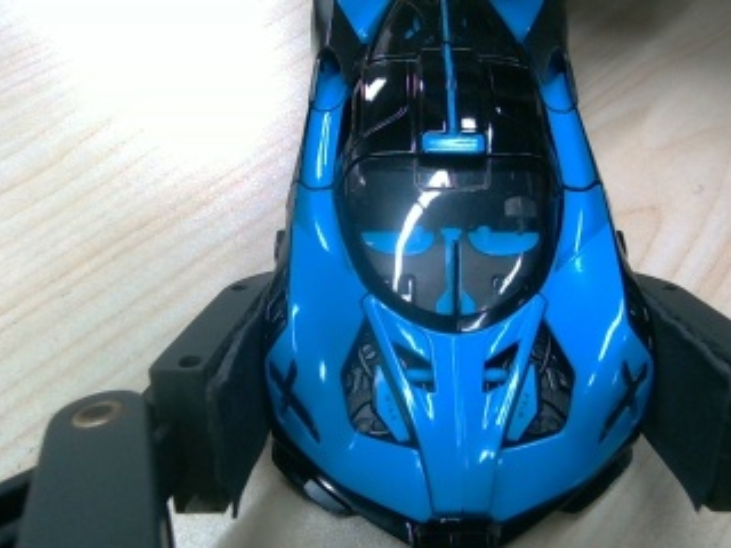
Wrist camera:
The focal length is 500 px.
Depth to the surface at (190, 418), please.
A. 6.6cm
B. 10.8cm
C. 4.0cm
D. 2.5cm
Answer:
A
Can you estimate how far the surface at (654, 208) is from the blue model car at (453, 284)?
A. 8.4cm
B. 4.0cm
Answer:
A
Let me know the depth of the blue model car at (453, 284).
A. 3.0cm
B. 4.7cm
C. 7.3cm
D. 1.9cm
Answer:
C
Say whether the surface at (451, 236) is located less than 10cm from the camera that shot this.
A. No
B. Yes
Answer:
B
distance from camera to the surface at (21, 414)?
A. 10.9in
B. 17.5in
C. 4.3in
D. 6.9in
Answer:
C
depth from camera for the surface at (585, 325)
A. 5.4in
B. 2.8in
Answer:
B
